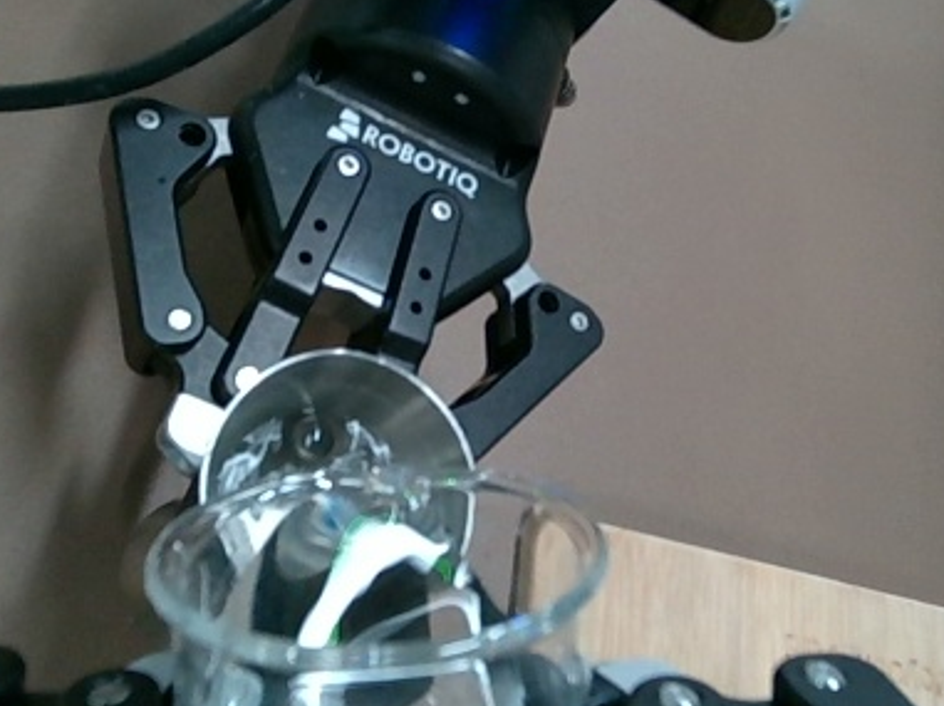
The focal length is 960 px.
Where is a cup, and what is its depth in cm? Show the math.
Position in the image: (385, 677)
Opposite edges: (174, 660), (583, 660)
Apparent span = 583 − 174 = 409 px
Physical span ≈ 4.8 cm
Distance from the camera = focal length × physical span ÷ apparent span = 960 × 4.8 ÷ 409 = 11.3 cm
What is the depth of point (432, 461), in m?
0.192
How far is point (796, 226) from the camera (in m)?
0.423
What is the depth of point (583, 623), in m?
0.290
